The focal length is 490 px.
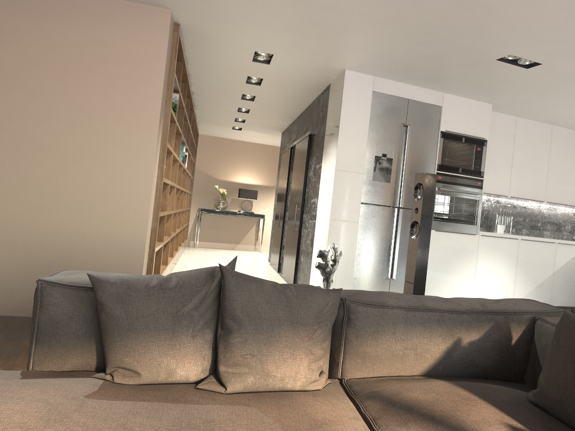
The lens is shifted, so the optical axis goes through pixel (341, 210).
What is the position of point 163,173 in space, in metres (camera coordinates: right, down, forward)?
(-1.52, -0.31, 4.21)

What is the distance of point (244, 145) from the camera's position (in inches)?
446

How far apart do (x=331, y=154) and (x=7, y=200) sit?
2.90 metres

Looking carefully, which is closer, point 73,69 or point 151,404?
point 151,404

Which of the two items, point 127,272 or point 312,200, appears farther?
point 312,200

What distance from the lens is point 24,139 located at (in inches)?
146

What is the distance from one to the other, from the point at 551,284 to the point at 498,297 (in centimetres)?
86

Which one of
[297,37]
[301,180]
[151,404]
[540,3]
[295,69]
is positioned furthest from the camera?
[301,180]

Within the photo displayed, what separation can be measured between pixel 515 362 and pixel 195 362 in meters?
1.26

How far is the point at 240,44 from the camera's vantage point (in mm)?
4600

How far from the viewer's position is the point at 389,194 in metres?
5.28

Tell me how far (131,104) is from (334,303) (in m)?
2.89

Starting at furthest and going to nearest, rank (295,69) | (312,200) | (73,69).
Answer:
(312,200)
(295,69)
(73,69)

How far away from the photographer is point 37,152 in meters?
3.72

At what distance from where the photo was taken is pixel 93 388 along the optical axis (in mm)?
1417

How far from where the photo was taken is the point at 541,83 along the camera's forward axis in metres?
4.84

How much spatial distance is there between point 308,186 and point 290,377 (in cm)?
479

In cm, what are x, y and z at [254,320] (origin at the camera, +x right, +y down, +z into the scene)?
(-28, 35, 156)

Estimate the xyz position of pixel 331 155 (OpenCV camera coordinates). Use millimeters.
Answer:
(-114, -590, 5255)

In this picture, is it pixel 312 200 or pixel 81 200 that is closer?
pixel 81 200

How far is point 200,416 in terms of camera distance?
131 centimetres

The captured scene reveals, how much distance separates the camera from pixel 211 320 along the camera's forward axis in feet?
5.28

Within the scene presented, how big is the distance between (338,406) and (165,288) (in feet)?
2.18
